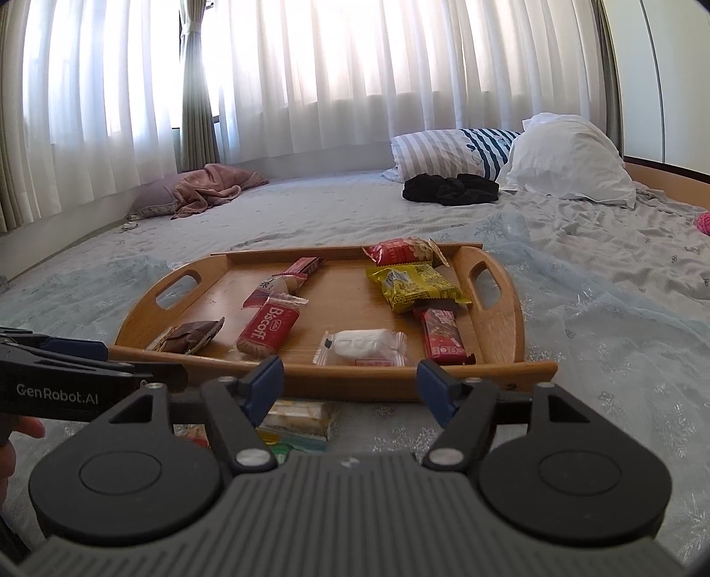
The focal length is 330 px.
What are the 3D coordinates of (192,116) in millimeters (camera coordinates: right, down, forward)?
(-843, -882, 1460)

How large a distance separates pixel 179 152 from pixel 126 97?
48.6 cm

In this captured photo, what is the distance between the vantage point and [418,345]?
0.248m

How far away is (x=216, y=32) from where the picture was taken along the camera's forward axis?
138.0 centimetres

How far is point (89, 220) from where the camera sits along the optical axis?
40.18 inches

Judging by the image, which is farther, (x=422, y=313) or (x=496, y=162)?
(x=496, y=162)

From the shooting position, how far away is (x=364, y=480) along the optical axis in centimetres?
5.0

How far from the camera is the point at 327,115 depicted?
1568 mm

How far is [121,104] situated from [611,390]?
66.85 inches

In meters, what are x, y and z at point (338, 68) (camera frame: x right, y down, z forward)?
(-0.065, -1.106, 1.459)

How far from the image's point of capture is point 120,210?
1.193 metres

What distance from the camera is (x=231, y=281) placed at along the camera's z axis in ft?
1.312

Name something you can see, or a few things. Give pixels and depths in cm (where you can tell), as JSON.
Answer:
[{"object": "yellow pack", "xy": [413, 286], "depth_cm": 29.7}, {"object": "pink blanket", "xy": [208, 187]}, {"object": "brown chocolate pack", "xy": [190, 336], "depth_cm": 24.7}, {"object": "wooden tray", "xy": [501, 327], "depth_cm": 22.6}, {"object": "black garment", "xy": [449, 189], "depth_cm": 77.5}, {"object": "red Biscoff pack", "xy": [266, 329], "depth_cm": 26.2}]

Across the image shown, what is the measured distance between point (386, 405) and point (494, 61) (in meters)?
1.777

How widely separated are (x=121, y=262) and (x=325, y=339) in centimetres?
47.1

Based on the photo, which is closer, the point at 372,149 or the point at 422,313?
the point at 422,313

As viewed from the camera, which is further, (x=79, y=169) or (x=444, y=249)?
(x=79, y=169)

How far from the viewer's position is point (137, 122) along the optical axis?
45.61 inches
